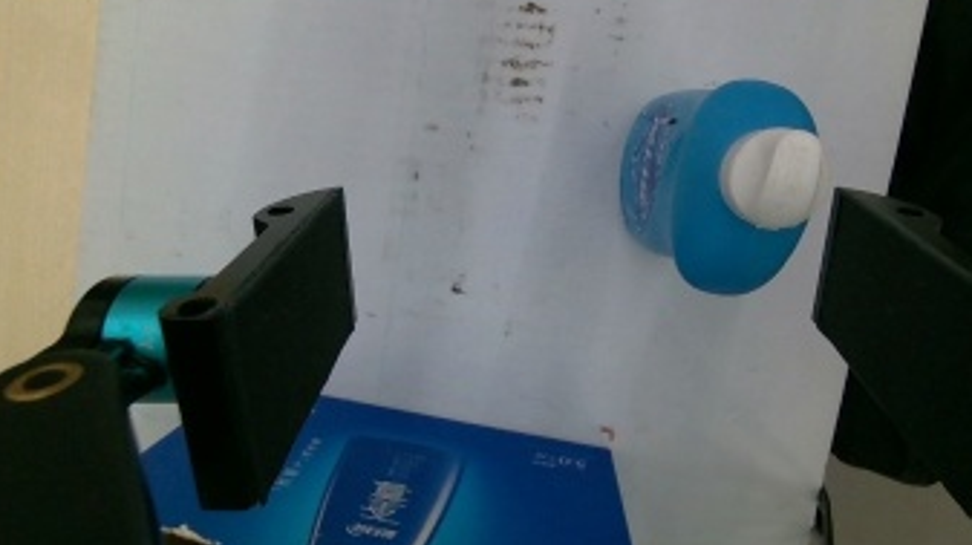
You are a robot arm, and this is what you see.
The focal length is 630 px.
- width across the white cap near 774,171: 3.1 cm
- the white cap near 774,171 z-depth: 19.5 cm
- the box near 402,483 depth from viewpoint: 32.0 cm
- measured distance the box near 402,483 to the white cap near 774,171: 24.3 cm
